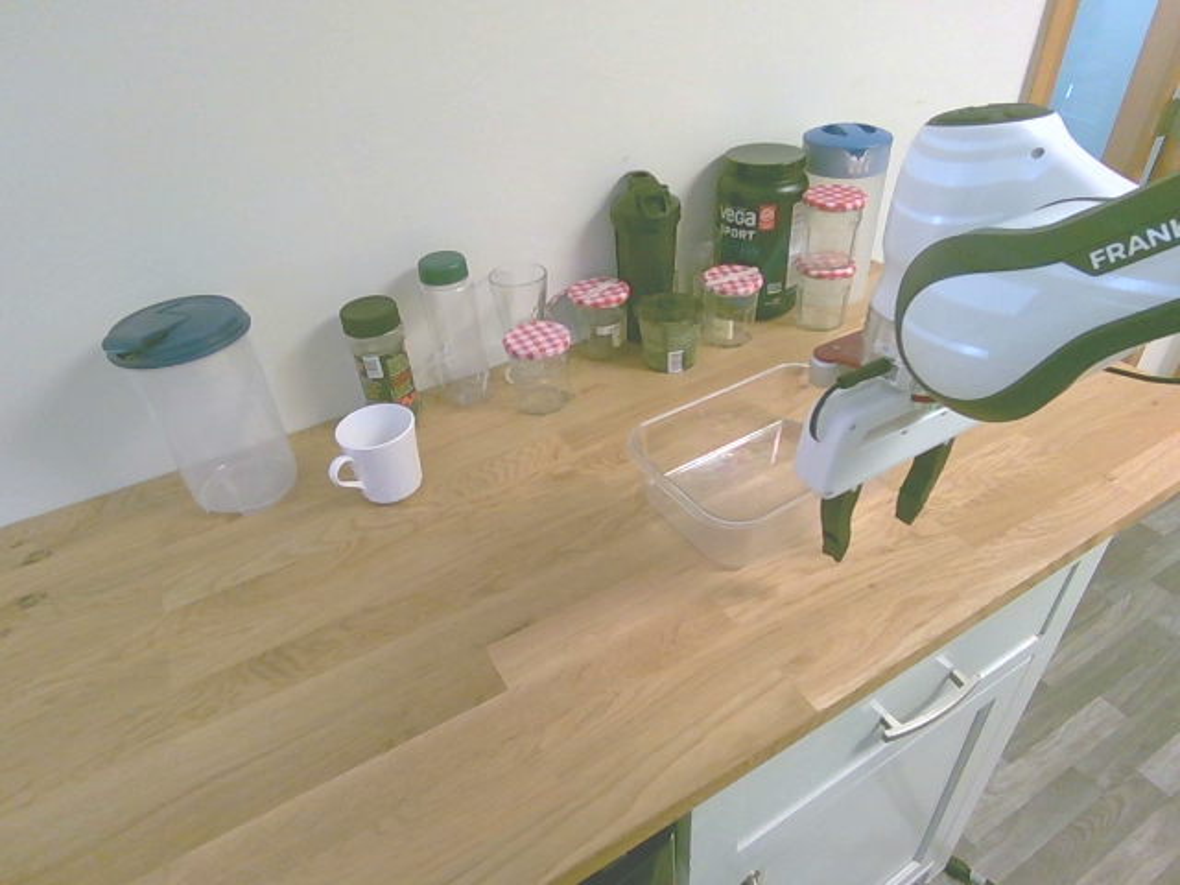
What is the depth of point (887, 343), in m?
0.504
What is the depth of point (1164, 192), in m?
0.293
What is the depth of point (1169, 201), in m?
0.291
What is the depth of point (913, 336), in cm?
38.8
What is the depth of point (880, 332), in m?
0.507
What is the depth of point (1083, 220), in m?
0.318
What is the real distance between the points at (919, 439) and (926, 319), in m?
0.210
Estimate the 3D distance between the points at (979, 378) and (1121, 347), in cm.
5.9
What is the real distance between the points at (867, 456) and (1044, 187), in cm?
20.5
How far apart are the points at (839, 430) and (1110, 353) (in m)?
0.189
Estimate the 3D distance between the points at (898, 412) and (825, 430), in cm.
6.1
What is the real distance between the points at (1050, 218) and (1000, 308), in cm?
7.2
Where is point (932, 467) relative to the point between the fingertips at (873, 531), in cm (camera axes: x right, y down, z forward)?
3.8, -5.8, -2.9
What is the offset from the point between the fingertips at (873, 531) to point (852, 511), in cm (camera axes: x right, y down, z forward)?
-4.0, -2.4, -6.0
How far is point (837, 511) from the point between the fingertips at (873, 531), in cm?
7.7
